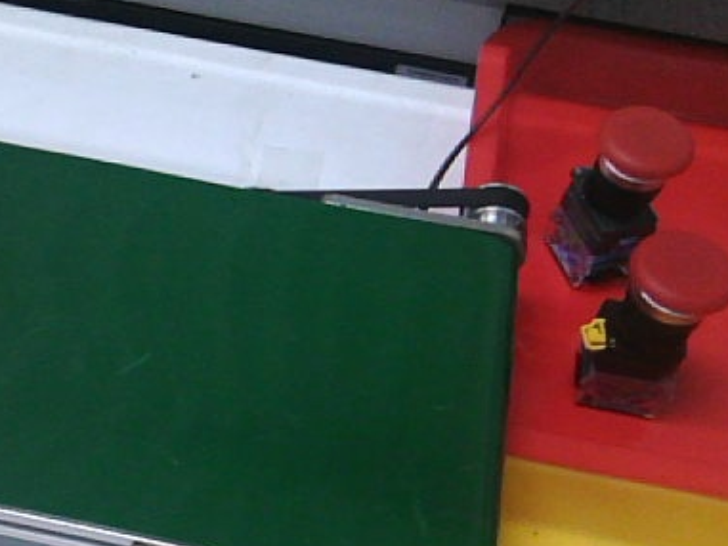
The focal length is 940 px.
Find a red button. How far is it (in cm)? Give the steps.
Pixel: (642, 142)
Edges: (600, 144), (692, 144)
Size in the image = 692 − 600 = 92 px
Real size ≈ 3.6 cm
Depth = focal length × real size ÷ size in the image = 940 × 3.6 ÷ 92 = 36.8 cm
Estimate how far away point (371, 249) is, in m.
0.351
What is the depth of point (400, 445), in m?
0.309
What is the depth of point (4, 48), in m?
0.497
